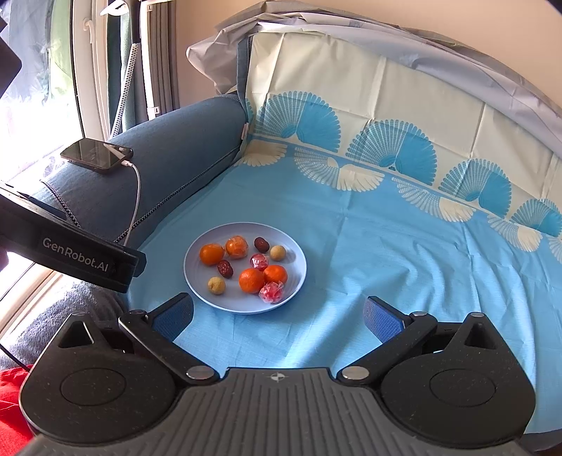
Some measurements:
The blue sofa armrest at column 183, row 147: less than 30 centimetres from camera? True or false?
false
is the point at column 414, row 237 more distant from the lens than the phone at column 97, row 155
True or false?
true
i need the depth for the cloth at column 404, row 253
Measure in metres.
About 0.472 metres.
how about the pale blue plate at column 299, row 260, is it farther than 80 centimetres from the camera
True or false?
false
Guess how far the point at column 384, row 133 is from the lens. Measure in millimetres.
Approximately 636 millimetres.
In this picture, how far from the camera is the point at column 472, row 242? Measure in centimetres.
About 50.0 centimetres from the camera.
